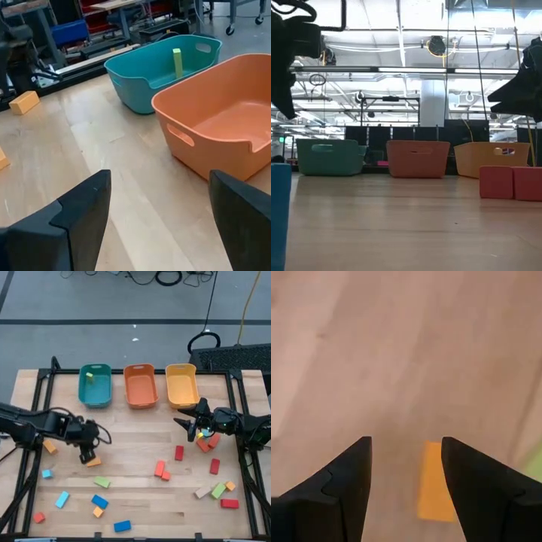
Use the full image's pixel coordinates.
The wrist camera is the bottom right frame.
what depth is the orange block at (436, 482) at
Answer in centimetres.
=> 19 cm
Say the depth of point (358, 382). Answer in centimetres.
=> 20 cm
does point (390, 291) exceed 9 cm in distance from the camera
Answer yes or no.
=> Yes
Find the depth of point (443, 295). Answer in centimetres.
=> 22 cm
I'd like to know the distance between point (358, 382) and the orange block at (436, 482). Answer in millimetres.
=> 100 mm
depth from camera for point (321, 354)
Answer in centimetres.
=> 19 cm
